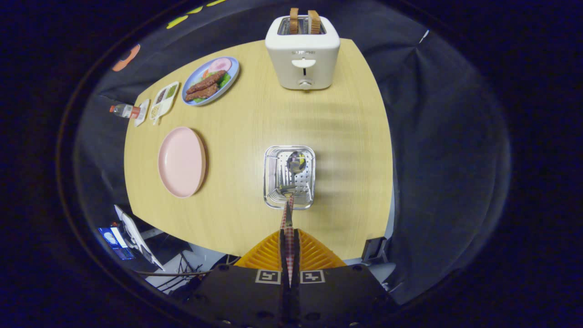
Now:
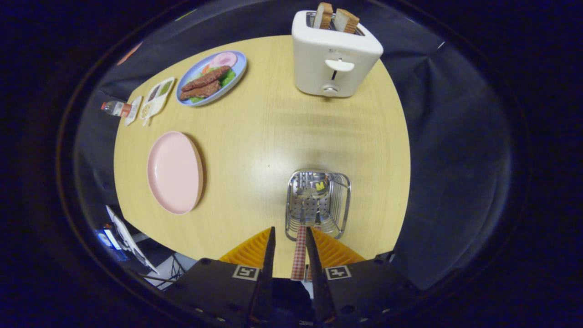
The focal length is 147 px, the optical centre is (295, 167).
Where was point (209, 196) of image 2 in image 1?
[211, 181]
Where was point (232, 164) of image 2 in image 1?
[230, 152]
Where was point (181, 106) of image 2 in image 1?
[186, 106]
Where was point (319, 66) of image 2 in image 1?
[290, 65]
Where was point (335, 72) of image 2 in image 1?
[304, 68]
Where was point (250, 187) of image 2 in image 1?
[244, 171]
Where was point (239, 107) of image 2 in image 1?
[235, 105]
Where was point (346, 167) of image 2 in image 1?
[326, 151]
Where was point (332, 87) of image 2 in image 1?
[306, 81]
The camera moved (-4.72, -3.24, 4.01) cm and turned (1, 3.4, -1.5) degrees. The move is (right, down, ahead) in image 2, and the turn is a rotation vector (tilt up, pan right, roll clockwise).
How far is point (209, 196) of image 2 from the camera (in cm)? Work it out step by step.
Match in image 1: (211, 181)
Lens distortion: too large to triangulate
Estimated depth ~ 27.4 cm
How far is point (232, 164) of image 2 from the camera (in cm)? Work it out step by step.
Match in image 1: (230, 152)
Lens distortion: too large to triangulate
Estimated depth ~ 27.2 cm
